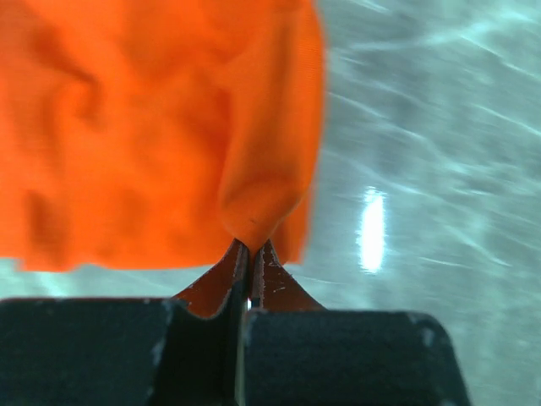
(1) If I'm looking through this camera, how far away is pixel <199, 38>, in centimeters? Tell me briefly.
Solution: Approximately 17.1 centimetres.
(2) what is distance between pixel <108, 90> and pixel <532, 145>
Give it in centimeters. Tell me briefly.
Solution: Somewhere around 23.0 centimetres.
(3) Determine the distance from pixel <374, 275> to pixel <396, 48>. Give it in centimeters. Tell me briefly.
Solution: Roughly 12.5 centimetres in a straight line.
